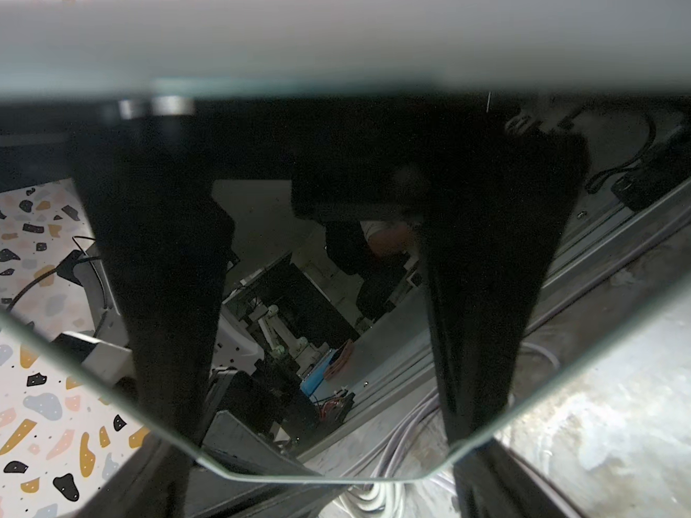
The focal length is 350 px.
Query: closer one? point column 33, row 513 / point column 84, row 299
a: point column 33, row 513
b: point column 84, row 299
Result: b
Query: please estimate depth for point column 471, row 491
a: 6 inches
b: 10 inches
c: 4 inches
Result: c
Query: Distance of point column 140, row 458 from the lens?
a: 2 inches
b: 3 inches
Result: b
Query: Let me know whether point column 422, row 499 is farther from the camera than 13 inches.
a: No
b: Yes
Result: a
Query: the depth at point column 442, row 492?
a: 3 inches
b: 14 inches
c: 5 inches
d: 8 inches
Result: d
Query: Estimate the real-world distance between point column 471, row 491 and point column 33, row 513.
a: 31 inches
b: 16 inches
Result: a
Query: Distance of point column 140, row 458 relative to point column 28, row 436?
a: 30 inches
b: 79 inches
c: 48 inches
d: 129 inches
Result: a
